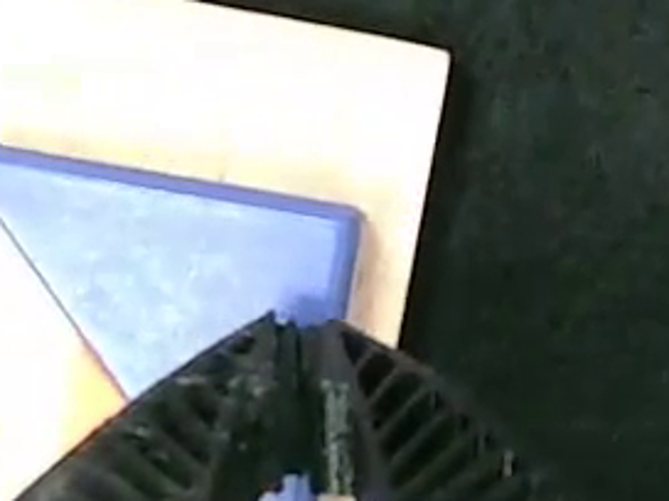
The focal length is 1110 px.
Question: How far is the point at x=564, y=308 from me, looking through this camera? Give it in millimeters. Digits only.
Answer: 140

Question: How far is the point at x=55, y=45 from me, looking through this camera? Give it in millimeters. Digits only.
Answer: 134

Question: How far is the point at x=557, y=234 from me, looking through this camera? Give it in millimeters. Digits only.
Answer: 139

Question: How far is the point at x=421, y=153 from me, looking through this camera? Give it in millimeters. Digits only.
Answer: 135

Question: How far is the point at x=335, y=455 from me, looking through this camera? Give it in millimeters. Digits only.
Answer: 119

